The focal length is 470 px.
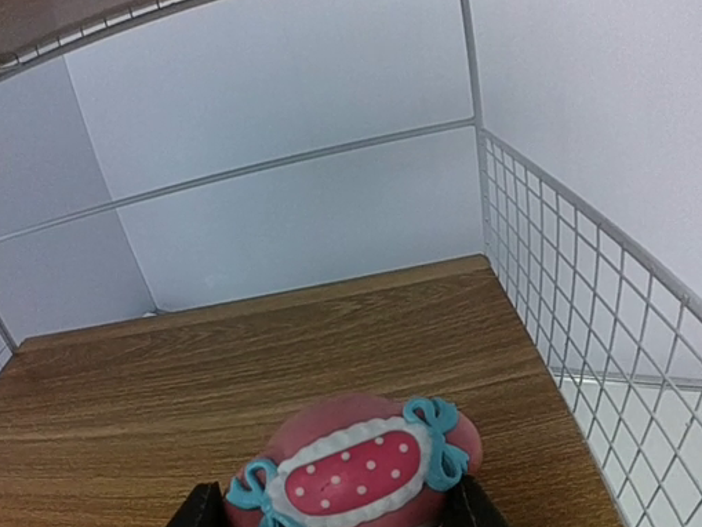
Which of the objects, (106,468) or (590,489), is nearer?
(590,489)

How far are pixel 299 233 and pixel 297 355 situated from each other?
0.432 m

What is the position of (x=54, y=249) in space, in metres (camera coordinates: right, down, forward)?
(-0.440, -0.022, 0.610)

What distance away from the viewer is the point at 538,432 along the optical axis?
140mm

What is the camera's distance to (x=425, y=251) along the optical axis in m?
0.575

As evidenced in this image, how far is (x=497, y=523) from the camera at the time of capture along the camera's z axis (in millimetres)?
73

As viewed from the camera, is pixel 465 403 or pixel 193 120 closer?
pixel 465 403

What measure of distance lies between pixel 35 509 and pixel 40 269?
56.3 centimetres

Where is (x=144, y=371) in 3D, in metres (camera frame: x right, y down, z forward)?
(-0.099, 0.052, 0.208)

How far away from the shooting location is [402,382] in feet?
0.576

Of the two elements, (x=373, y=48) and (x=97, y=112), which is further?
(x=97, y=112)

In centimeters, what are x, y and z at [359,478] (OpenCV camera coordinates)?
(0.2, 3.9, 8.0)

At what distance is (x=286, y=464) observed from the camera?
0.085 m

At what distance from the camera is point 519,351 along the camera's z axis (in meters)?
0.176

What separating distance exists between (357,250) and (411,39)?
27.9 centimetres

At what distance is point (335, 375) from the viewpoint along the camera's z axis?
7.32 inches

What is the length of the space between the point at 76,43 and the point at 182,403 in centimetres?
16.9

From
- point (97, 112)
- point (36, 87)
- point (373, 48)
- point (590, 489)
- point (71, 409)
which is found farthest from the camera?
point (97, 112)

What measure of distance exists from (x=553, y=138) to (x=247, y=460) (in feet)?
1.223

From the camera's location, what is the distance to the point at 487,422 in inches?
5.87

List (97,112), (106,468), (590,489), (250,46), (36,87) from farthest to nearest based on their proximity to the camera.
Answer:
(97,112), (36,87), (250,46), (106,468), (590,489)

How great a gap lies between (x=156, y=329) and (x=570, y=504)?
0.696ft

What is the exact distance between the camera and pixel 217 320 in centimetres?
23.7
